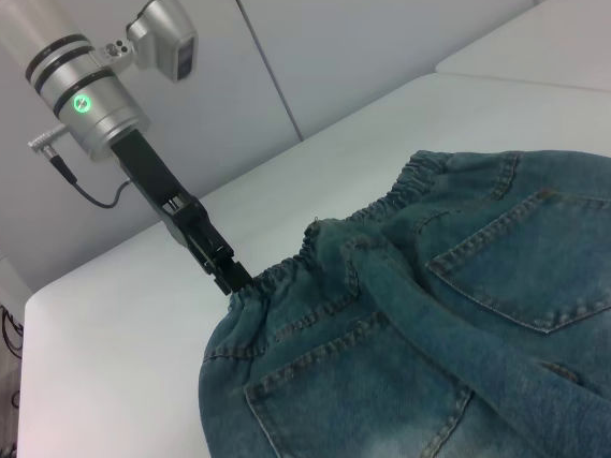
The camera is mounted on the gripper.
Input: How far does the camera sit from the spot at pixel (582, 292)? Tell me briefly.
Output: Approximately 37.6 centimetres.
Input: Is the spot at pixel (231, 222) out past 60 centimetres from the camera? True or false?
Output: true
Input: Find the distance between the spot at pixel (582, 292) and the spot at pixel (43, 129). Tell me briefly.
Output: approx 60.2 centimetres
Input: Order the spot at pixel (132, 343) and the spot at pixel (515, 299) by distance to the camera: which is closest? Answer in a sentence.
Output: The spot at pixel (515, 299) is the nearer one.
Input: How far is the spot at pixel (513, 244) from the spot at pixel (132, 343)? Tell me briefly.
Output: 33.0 centimetres
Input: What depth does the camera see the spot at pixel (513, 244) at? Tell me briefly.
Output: Looks like 43.9 centimetres.
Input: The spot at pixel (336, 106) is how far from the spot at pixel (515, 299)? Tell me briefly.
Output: Roughly 51.5 centimetres.
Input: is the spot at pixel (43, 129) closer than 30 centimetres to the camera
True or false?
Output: false
